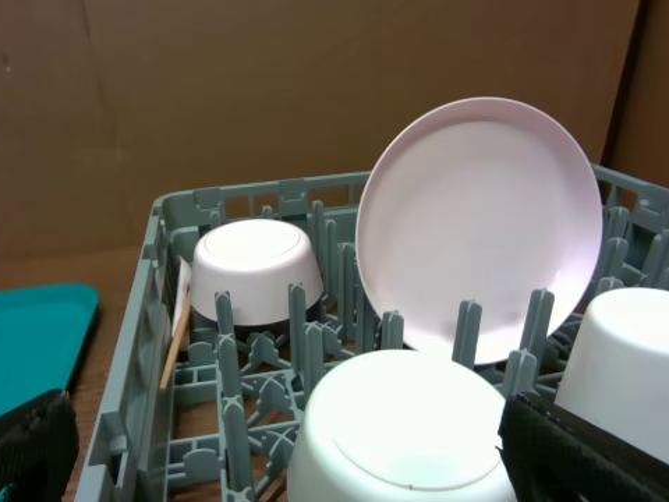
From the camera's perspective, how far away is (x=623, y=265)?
42.3cm

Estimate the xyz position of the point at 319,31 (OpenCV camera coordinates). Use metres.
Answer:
(-0.018, -0.255, 0.523)

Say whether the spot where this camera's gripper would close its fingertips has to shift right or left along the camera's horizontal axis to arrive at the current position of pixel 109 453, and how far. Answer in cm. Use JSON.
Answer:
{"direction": "left", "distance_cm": 9.0}

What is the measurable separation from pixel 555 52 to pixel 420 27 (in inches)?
6.99

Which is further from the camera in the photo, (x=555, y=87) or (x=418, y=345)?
(x=555, y=87)

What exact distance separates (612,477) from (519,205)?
29.7 centimetres

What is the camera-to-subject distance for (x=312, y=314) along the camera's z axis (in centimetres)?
38.0

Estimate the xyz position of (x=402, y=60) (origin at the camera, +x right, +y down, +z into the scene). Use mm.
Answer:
(80, -230, 555)

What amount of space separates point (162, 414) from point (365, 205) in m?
0.186

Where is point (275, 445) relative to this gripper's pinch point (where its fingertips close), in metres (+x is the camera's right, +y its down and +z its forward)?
(-0.025, 0.079, 0.167)

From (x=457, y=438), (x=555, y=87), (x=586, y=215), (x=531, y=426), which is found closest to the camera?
(x=531, y=426)

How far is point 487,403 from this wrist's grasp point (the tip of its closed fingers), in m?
0.140

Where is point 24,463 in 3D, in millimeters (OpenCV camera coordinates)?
(-53, 37, 72)

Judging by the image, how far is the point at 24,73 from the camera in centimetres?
48.0

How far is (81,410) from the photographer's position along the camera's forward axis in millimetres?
330

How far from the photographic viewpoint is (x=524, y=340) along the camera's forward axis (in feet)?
1.041

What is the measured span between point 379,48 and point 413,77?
0.182 feet

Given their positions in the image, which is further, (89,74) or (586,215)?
(89,74)

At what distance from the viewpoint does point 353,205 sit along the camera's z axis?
0.533m

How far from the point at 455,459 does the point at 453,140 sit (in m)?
0.212

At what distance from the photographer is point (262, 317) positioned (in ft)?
1.121

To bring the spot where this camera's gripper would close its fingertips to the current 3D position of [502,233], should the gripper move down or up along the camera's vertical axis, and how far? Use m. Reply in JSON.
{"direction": "up", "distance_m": 0.047}

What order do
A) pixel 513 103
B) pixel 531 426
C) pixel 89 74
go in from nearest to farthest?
pixel 531 426, pixel 513 103, pixel 89 74

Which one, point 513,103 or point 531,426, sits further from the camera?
point 513,103

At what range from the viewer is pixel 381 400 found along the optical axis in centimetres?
20.8

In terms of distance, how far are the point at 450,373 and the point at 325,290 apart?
22.8 cm

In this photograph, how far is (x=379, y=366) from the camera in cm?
23.1
